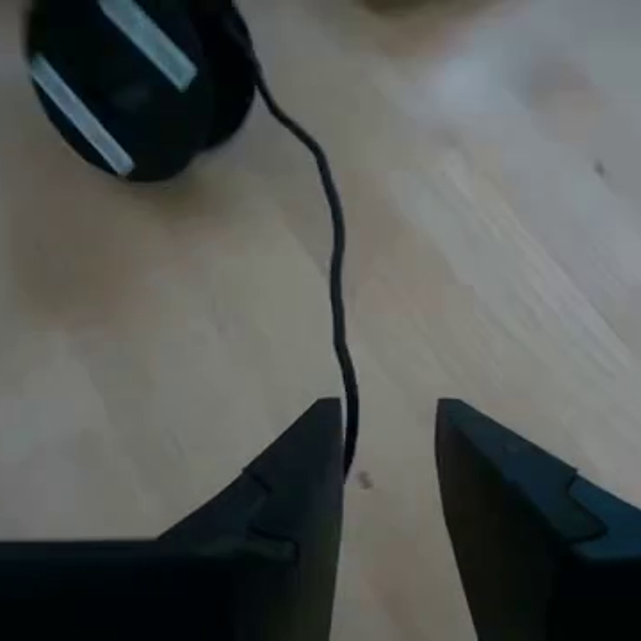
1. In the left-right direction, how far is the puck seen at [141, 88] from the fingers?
Left 7.0 cm
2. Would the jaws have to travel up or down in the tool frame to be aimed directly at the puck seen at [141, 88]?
Up
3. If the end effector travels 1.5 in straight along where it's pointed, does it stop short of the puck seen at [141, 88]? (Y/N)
Y
